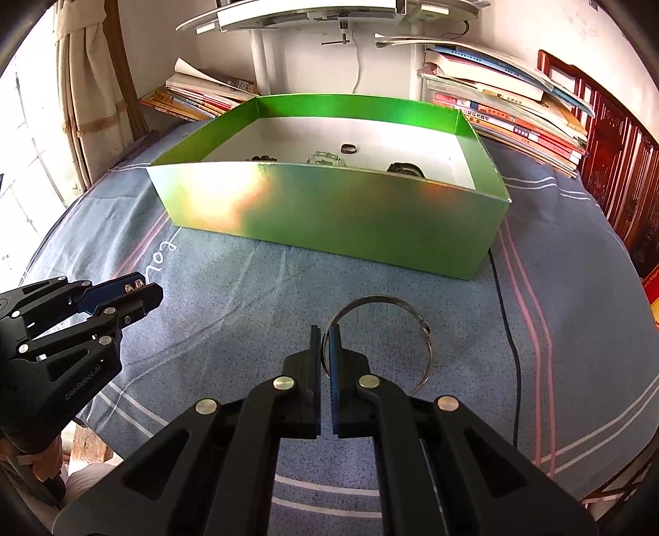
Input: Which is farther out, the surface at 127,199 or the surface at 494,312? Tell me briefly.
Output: The surface at 127,199 is farther.
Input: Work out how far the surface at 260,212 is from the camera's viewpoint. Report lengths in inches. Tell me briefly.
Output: Close to 7 inches.
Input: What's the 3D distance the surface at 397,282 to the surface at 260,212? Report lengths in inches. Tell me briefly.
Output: Close to 4 inches.
